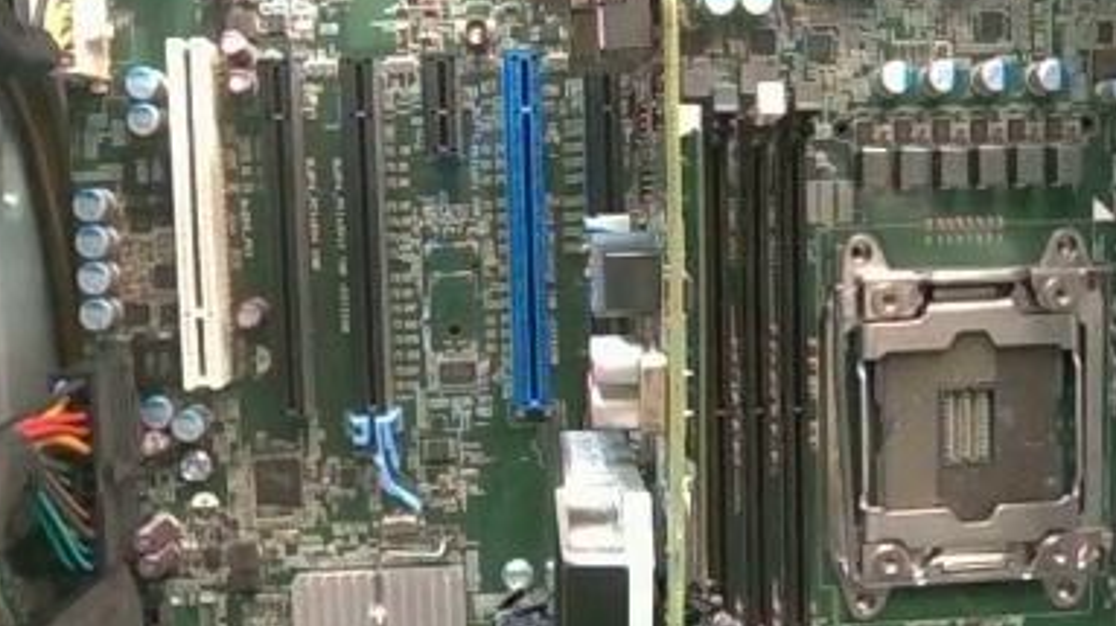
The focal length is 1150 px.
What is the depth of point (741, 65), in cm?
29.5
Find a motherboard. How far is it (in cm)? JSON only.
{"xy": [432, 342], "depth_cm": 29.7}
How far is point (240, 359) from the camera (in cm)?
29.3
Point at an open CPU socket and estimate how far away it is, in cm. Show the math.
Pixel: (951, 429)
Edges: (963, 273), (967, 585)
Size in the image = √((967 − 963)² + (585 − 273)²) = 312 px
True size ≈ 8.3 cm
Distance = focal length × true size ÷ size in the image = 1150 × 8.3 ÷ 312 = 30.6 cm
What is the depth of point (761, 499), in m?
0.301
